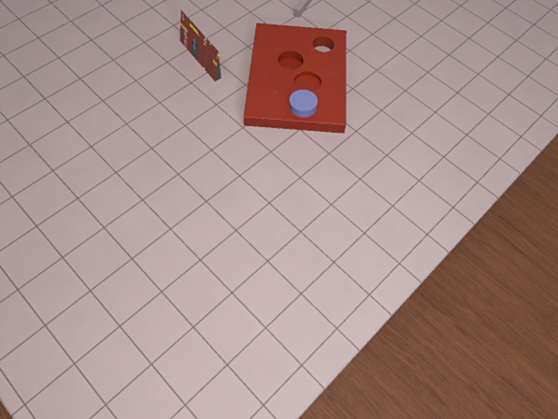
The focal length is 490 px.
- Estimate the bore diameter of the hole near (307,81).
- 3.9 centimeters
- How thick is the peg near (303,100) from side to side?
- 3.7 centimeters
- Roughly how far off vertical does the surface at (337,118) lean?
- 90 deg
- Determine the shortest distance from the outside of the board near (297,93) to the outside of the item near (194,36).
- 4.1 centimeters
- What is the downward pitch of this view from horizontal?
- 61 deg
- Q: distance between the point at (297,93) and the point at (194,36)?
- 17.7 centimeters
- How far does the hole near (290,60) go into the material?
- 1.4 centimeters
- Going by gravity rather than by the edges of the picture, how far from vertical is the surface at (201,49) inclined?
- 12 deg
